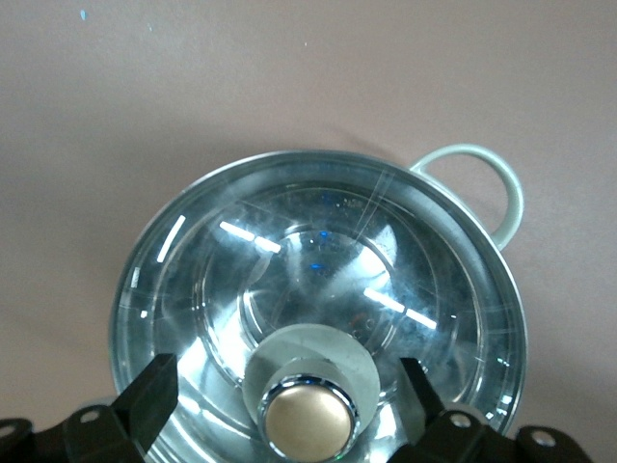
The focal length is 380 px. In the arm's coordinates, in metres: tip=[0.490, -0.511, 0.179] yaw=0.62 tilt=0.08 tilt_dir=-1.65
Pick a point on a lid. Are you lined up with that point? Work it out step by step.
Lid: pixel (343, 241)
Going straight down, the gripper lands at: (296, 336)
Offset right in the picture ≈ 0.029 m
Offset up in the picture ≈ 0.041 m
Picture right, in the arm's axes = (cos(yaw), sin(yaw)) = (cos(0.62), sin(0.62)) = (0.814, 0.581)
Picture up, in the arm's axes = (-sin(yaw), cos(yaw)) = (-0.581, 0.814)
Move = offset right · picture right + offset up · picture up = 0.029 · (0.814, 0.581) + 0.041 · (-0.581, 0.814) = (0.000, 0.050) m
New position = tip + move = (0.490, -0.511) + (0.000, 0.050) = (0.490, -0.461) m
Length of the move = √(0.000² + 0.050²) = 0.050 m
Lined up (within 0.02 m)? 0.050 ≥ 0.02, so no
